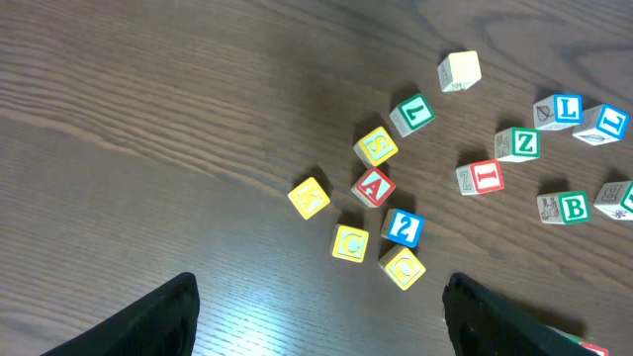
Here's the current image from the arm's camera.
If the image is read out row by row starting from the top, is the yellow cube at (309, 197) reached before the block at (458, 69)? no
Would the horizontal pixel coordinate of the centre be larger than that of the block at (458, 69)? no
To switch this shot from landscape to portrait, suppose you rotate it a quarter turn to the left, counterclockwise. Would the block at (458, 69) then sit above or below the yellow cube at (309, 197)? above
